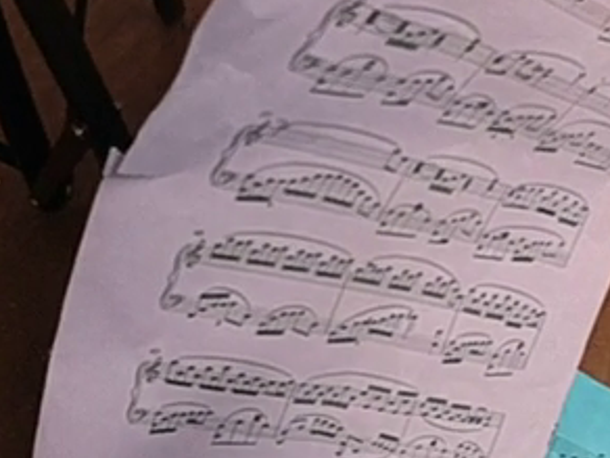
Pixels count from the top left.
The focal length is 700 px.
What's the camera's distance to the spot at [606, 195]? [cm] Roughly is fine. Answer: Approximately 24cm
The spot at [418, 9] vs the spot at [72, 306]: is the first one farther from the camera? Answer yes or no. Answer: No
Give me the depth of the spot at [341, 13]. [cm] Roughly is fine. Answer: Approximately 16cm
